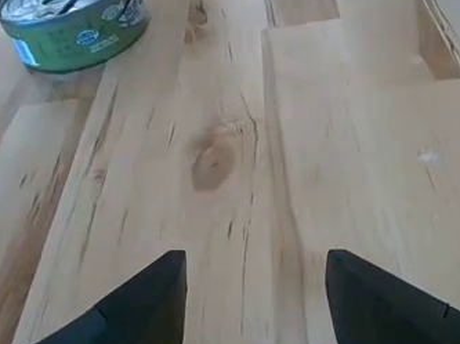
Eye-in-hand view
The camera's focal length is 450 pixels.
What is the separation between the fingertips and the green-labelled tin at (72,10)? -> 19.2 cm
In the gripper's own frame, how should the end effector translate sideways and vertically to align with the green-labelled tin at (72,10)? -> 8.9 cm to the left and 6.7 cm up
